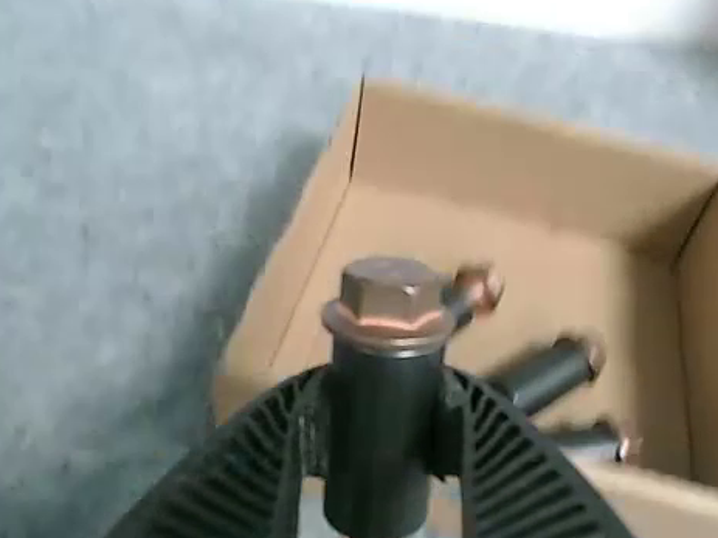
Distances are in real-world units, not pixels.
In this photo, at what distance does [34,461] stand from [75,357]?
0.037m

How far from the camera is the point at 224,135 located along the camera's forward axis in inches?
12.78

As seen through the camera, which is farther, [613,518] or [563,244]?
[563,244]

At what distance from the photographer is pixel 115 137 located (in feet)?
1.035

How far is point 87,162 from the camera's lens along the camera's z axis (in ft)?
0.993

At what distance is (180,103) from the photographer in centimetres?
33.9

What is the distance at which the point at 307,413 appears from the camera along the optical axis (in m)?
0.111

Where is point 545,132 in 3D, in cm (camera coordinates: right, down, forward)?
(7.4, -5.4, 27.2)

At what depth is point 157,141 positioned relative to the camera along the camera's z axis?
31.7cm

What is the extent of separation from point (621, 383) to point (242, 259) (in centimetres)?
14.8

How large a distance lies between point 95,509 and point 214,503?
0.128 metres

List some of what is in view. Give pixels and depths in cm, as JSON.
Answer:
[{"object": "black cylindrical sleeve", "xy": [379, 451], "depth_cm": 11.3}, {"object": "copper hex-head bolt", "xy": [391, 301], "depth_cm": 10.9}]

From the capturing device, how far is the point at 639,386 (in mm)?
246

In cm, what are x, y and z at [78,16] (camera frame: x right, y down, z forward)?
(-14.7, -13.4, 38.2)

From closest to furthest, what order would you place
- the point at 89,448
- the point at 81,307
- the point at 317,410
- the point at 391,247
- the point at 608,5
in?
the point at 317,410 < the point at 89,448 < the point at 81,307 < the point at 391,247 < the point at 608,5

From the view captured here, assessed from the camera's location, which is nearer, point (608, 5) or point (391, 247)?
point (391, 247)

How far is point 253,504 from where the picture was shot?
0.091 m

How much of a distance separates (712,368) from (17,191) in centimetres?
26.8
